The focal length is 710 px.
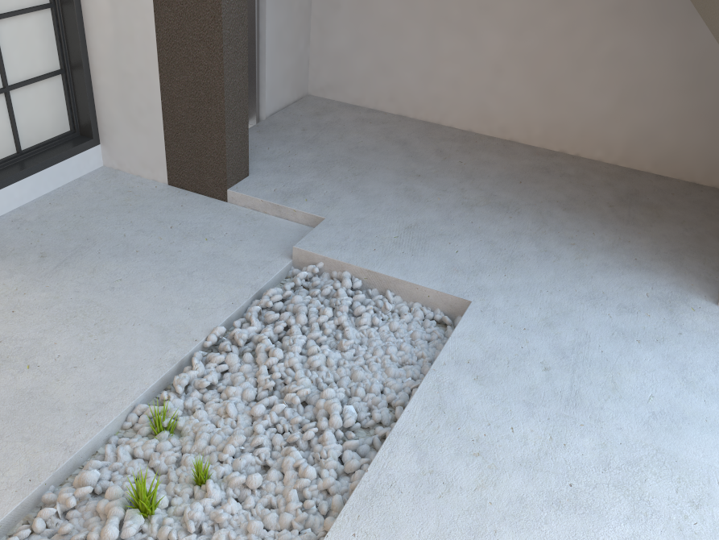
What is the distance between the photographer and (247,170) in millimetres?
3166

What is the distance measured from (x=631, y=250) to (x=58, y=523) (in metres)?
2.29

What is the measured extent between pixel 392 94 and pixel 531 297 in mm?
1856

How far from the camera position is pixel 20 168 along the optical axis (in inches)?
113

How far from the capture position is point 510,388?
2075 millimetres

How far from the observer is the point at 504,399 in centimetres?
203

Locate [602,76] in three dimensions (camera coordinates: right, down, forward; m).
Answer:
(1.15, -0.91, 3.49)

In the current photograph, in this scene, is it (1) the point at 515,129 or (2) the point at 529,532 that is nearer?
(2) the point at 529,532

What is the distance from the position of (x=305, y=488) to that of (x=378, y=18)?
9.16ft

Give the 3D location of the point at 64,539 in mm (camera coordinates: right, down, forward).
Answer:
(-690, 627, 1600)

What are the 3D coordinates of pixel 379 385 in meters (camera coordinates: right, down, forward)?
(0.06, 0.35, 2.15)

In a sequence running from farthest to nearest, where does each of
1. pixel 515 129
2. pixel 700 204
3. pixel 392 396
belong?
pixel 515 129 > pixel 700 204 > pixel 392 396

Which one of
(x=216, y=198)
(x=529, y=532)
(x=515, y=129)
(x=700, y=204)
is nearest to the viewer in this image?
(x=529, y=532)

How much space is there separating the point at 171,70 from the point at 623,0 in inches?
79.6

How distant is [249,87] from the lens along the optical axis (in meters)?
3.74

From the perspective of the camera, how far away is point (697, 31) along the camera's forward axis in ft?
10.7

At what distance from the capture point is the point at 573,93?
11.7 feet

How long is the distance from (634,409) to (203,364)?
1.28 m

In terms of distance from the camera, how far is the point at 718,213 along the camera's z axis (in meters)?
3.25

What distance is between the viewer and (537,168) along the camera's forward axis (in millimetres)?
3525

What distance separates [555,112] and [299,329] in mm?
2024

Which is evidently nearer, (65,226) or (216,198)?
(65,226)

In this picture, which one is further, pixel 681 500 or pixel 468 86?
pixel 468 86
